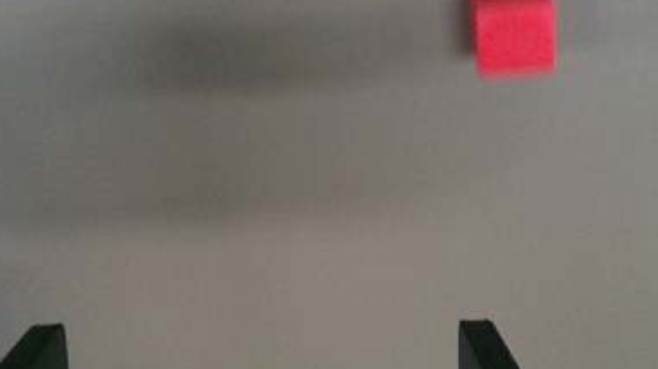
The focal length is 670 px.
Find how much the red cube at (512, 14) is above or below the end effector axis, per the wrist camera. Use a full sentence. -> According to the wrist camera, the red cube at (512, 14) sits relative to the claw's center line at 78 mm up.
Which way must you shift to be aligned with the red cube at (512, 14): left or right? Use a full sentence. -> With the gripper as reference, the red cube at (512, 14) sits to the right.
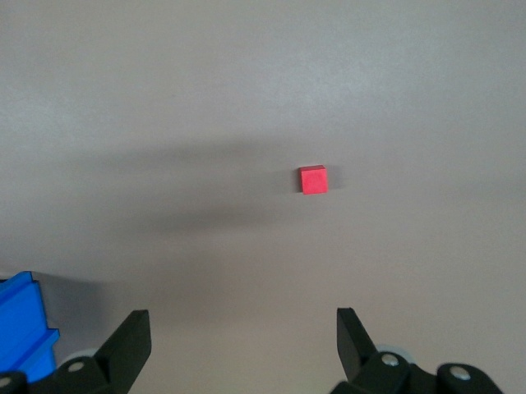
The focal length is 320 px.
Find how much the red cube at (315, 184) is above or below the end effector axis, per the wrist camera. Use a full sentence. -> According to the wrist camera, the red cube at (315, 184) sits relative to the claw's center line at 45 mm up.
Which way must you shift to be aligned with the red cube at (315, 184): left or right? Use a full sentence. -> With the gripper as reference, the red cube at (315, 184) sits to the right.
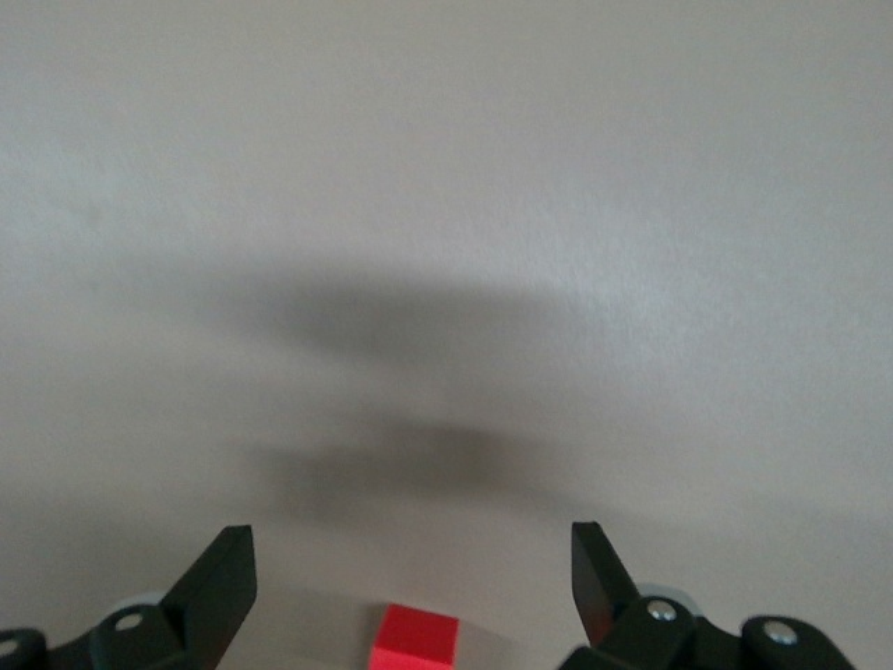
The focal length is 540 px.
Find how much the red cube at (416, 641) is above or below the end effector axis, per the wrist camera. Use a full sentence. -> According to the wrist camera, the red cube at (416, 641) sits relative to the claw's center line at 86 mm down.
